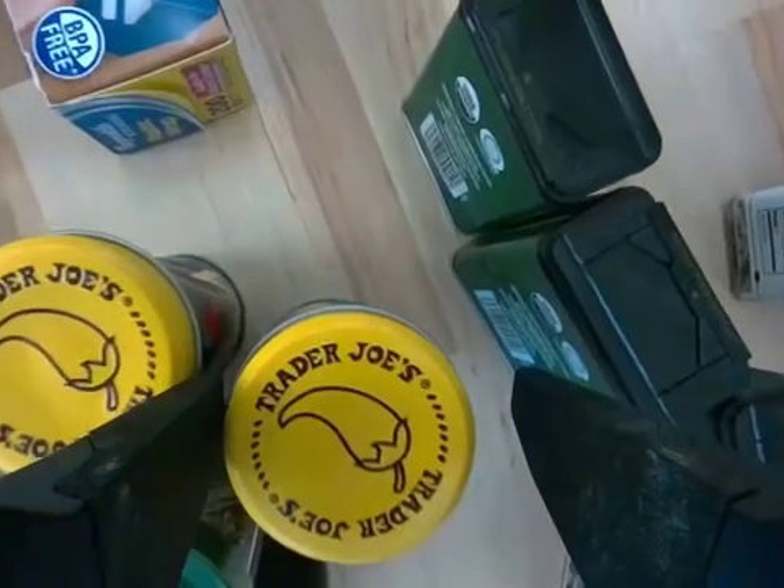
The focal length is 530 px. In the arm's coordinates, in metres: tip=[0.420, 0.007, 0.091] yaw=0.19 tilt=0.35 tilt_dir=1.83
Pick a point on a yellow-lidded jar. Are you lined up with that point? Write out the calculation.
Yellow-lidded jar: at (347, 428)
Where the gripper would land: (364, 390)
Gap right in the picture ≈ -0.004 m
Gap up in the picture ≈ -0.005 m
Picture right, in the arm's axes = (cos(yaw), sin(yaw)) = (cos(0.19), sin(0.19)) = (0.982, 0.189)
Picture up, in the arm's axes = (-sin(yaw), cos(yaw)) = (-0.189, 0.982)
Move = gap right × picture right + gap up × picture up = -0.004 × (0.982, 0.189) + (-0.005) × (-0.189, 0.982) = (-0.003, -0.006) m
Target = tip + move = (0.420, 0.007) + (-0.003, -0.006) = (0.417, 0.001) m
Length of the move = √((-0.003)² + (-0.006)²) = 0.007 m
Lined up (within 0.02 m)? 0.007 < 0.02, so yes
